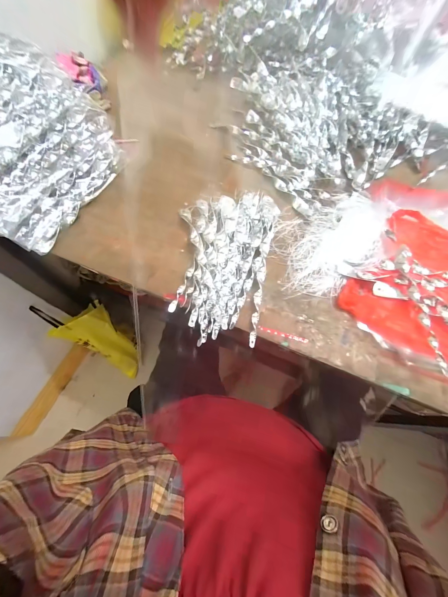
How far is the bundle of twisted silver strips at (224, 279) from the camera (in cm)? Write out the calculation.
Endpoints: (221, 195), (202, 343)
True span ≈ 28.7 cm
Apparent span = √((221 - 202)² + (343 - 195)²) = 149 px
Focal length ≈ 240 px
Depth = focal length × true span / apparent span = 240 × 28.7 / 149 = 46.2 cm
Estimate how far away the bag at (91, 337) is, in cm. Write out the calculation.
Endpoints: (50, 329), (136, 374)
True span ≈ 39.5 cm
Apparent span = √((136 - 50)² + (374 - 329)²) = 97 px
Depth = focal length × true span / apparent span = 240 × 39.5 / 97 = 97.7 cm
